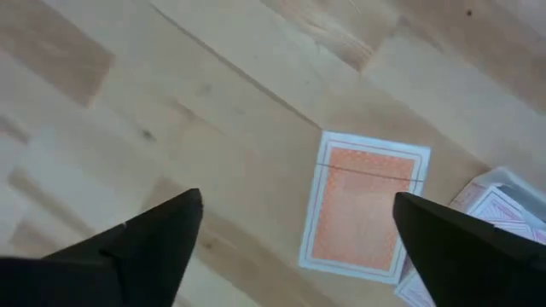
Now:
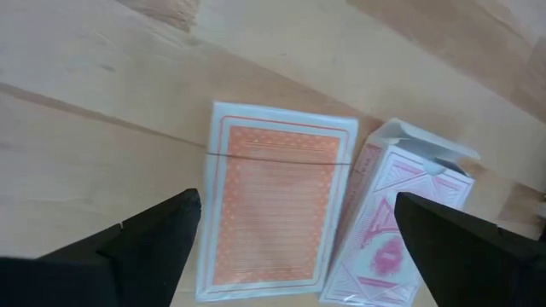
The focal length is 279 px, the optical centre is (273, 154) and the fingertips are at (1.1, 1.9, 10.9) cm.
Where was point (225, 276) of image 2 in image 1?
[321, 252]
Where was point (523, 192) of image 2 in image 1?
out of view
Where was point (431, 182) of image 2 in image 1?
[529, 233]
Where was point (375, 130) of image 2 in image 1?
[483, 173]
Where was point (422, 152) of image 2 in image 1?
[525, 203]
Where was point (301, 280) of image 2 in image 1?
[379, 270]
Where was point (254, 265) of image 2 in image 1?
[342, 248]
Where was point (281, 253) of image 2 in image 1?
[363, 244]
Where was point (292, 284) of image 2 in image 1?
[371, 271]
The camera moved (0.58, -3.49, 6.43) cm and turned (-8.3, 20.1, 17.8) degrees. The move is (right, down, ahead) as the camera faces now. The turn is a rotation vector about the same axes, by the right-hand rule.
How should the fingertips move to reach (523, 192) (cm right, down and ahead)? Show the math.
Same point in image 1: out of view, so can't triangulate
Estimated depth ≈ 20.6 cm
Right of the camera ≈ 18.7 cm
Down from the camera ≈ 2.8 cm
From the fingertips = (right, down, depth) - fingertips = (18.7, 2.8, 20.6) - (1.1, 1.9, 10.9) = (17.6, 0.9, 9.7) cm
Is that point where the fingertips would close? no
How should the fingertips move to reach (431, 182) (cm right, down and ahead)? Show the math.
Same point in image 1: (529, 233)
Lens distortion: small
Corrected for the turn = (529, 233) rotated by (8.3, -20.1, -17.8) degrees = (391, 129)
Parallax in y = 129 - 182 = -53 px
Pixels from centre = 129 - 154 = -25 px
Depth = (focal length * move down - pixels from centre * move ahead) / parallax = (279 * (-3.49) - (-25) * 6.43) / (-53) = (-973.71 - (-160.75)) / (-53) = -812.96 / (-53) = 15.3 cm
Right of the camera = (x - centre x) * depth / focal length = (431 - 273) * 15.3 / 279 = 8.7 cm
Down from the camera = (y - centre y) * depth / focal length = (182 - 154) * 15.3 / 279 = 1.5 cm
From the fingertips = (right, down, depth) - fingertips = (8.7, 1.5, 15.3) - (1.1, 1.9, 10.9) = (7.6, -0.4, 4.4) cm
Is that point where the fingertips would close? no
